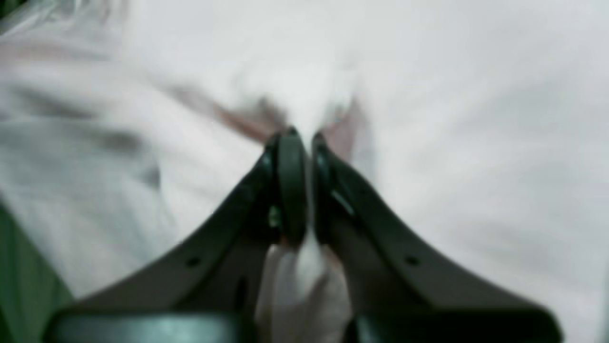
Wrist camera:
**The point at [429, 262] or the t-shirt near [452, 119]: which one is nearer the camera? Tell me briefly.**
The point at [429, 262], it seems.

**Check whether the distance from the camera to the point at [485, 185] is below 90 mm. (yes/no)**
No

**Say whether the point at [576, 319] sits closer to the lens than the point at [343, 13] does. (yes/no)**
Yes

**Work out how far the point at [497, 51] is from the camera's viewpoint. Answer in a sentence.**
It's about 144 mm away.

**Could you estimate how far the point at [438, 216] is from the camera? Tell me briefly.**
Roughly 133 mm from the viewpoint.

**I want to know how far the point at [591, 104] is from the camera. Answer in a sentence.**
That's 124 mm.

